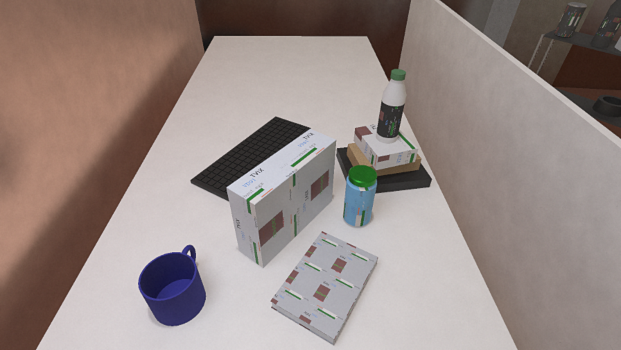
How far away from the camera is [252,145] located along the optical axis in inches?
36.32

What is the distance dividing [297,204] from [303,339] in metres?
0.24

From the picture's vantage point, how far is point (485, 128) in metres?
0.97

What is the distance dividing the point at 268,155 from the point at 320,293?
0.42 m

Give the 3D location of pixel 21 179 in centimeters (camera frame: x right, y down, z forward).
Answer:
(-50.2, 0.8, 58.4)

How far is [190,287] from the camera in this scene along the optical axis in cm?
52.7

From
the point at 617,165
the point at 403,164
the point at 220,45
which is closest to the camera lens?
the point at 617,165

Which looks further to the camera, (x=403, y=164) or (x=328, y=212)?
(x=403, y=164)

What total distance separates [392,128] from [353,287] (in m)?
0.36

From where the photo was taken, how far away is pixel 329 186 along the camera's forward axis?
29.09 inches

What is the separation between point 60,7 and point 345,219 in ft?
2.39

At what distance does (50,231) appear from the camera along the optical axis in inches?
25.62

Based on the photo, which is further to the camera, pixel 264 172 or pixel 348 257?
pixel 348 257

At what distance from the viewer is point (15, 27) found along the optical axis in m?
0.57

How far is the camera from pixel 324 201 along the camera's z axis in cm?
75.1

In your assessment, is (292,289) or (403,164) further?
(403,164)

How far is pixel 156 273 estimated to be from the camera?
1.883 ft

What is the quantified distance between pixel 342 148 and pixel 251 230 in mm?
399

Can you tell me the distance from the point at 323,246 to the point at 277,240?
0.296ft

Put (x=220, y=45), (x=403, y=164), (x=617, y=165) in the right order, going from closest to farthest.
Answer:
(x=617, y=165)
(x=403, y=164)
(x=220, y=45)

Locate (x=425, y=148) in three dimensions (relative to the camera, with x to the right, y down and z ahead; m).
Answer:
(0.491, -0.111, 1.427)

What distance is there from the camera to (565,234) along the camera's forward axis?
67.8cm

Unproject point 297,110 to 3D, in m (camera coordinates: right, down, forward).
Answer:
(-0.042, -0.214, 1.109)
